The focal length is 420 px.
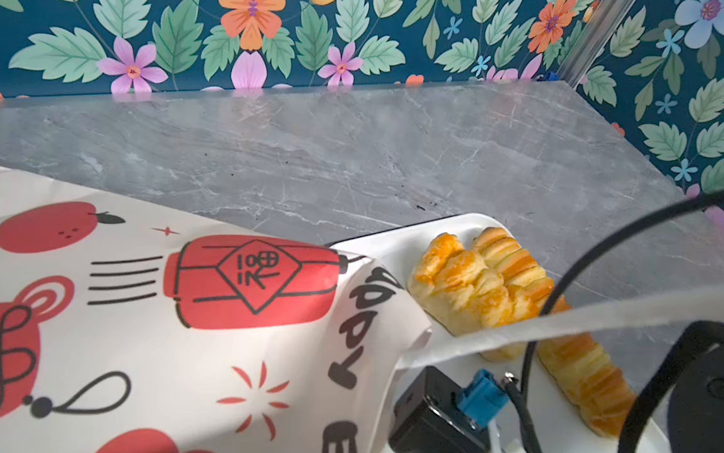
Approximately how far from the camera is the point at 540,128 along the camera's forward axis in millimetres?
648

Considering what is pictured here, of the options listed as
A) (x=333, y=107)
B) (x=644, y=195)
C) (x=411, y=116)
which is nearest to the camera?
(x=333, y=107)

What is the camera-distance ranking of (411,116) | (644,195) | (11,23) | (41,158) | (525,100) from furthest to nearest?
(525,100) > (644,195) > (411,116) > (11,23) > (41,158)

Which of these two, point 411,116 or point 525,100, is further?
point 525,100

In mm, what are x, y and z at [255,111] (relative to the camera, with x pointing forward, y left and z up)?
(477, 118, 115)

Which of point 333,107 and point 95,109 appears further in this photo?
point 333,107

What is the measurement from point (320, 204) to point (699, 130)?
24.65 inches

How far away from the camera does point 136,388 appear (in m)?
0.160

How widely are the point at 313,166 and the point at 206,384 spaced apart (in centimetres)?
30.7

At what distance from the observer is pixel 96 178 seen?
360mm

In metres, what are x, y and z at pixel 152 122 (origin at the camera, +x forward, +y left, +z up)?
(0.420, 0.204, 0.092)

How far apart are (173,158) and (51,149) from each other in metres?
0.095

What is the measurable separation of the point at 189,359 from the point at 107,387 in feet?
0.105

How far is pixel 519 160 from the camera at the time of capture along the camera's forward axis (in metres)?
0.571

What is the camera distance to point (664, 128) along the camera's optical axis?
714 mm

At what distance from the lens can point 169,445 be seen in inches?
5.75

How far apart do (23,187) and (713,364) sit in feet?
1.180

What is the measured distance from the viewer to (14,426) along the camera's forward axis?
15.4 cm

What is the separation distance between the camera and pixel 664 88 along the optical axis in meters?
0.706

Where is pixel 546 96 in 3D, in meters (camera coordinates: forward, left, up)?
(0.717, -0.299, 0.193)

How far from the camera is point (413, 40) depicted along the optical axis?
23.91 inches

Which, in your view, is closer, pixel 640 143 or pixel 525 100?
pixel 525 100

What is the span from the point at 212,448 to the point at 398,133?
0.436m
